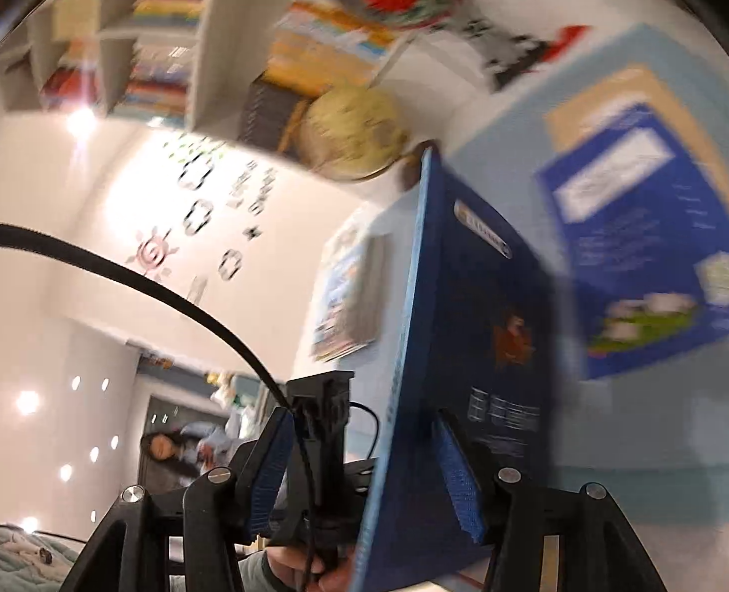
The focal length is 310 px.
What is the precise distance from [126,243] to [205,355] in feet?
2.968

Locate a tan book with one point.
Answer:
[600, 102]

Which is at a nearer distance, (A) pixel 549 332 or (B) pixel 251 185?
(A) pixel 549 332

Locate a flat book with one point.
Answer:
(655,231)

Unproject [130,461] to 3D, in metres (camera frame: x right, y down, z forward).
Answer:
(-3.059, 2.049, 2.698)

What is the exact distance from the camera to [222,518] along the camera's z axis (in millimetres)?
54

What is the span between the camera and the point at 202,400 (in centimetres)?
338.3

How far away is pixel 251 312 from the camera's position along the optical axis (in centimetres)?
172.9

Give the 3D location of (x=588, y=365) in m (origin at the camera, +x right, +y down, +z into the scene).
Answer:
(0.166, 0.046, 0.180)

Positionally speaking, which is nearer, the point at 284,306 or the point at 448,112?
the point at 448,112

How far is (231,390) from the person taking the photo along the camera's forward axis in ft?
6.280

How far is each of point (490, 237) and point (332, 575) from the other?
0.832 ft

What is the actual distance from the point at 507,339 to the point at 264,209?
2013mm

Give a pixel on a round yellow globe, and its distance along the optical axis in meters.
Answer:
(350, 132), 0.491 meters

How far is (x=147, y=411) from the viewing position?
9.989 ft

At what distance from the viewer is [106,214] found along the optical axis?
4.791 ft

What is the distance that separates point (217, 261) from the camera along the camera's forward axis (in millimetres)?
1720

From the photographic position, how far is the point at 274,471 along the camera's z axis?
3.26 inches

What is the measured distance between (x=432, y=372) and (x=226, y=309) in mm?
1766

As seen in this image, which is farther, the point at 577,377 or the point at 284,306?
the point at 284,306
